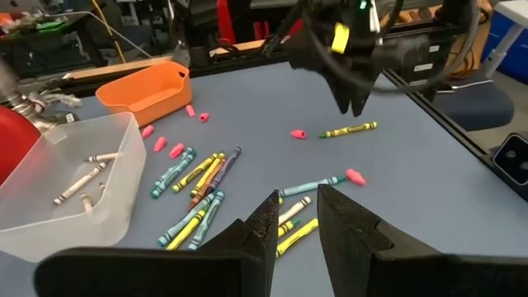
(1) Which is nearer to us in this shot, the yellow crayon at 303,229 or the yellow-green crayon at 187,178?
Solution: The yellow crayon
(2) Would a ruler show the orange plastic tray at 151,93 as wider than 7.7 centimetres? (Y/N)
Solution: Y
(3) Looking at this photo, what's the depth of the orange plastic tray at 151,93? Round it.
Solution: 21 inches
